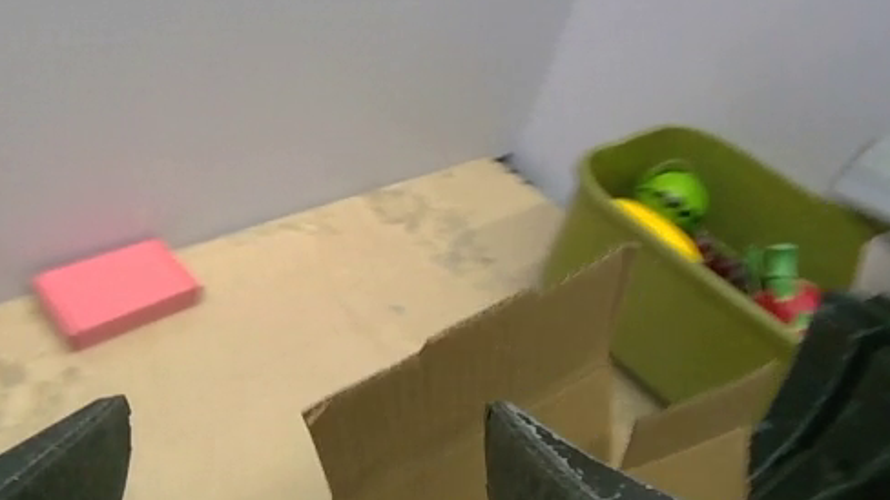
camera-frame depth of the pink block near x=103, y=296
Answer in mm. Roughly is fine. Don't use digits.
Six hundred forty-two millimetres.
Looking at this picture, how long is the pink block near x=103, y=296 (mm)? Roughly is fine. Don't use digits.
One hundred twenty-nine millimetres.
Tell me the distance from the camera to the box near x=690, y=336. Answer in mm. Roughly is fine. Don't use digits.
Six hundred forty-eight millimetres.
